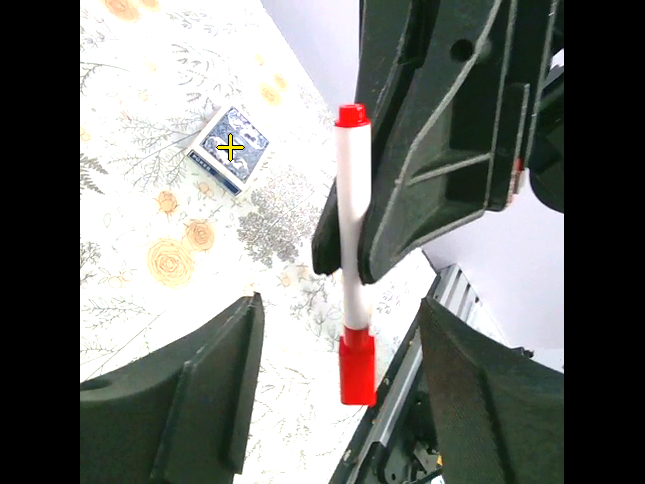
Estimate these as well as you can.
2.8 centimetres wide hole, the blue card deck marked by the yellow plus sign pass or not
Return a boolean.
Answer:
false
